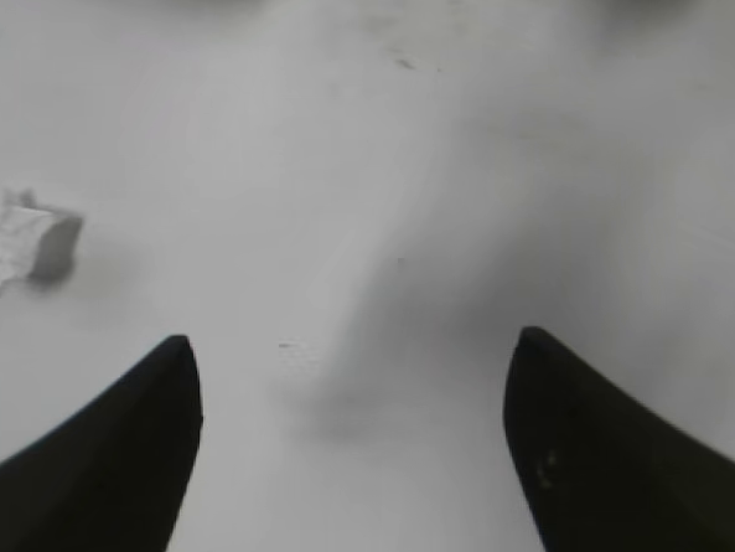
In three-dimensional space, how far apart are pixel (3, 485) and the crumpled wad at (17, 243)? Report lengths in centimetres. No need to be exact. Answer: 21 centimeters.
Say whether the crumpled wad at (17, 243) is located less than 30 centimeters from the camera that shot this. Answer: Yes.
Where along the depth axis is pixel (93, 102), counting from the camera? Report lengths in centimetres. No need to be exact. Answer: 25 centimeters.
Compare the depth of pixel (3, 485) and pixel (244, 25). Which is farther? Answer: Pixel (244, 25).
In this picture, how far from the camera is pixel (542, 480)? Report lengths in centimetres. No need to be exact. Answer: 11 centimeters.
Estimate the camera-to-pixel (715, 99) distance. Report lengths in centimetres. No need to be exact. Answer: 23 centimeters.
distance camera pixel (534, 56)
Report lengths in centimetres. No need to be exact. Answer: 23 centimeters.
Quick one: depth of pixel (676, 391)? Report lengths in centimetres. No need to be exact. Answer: 26 centimeters.
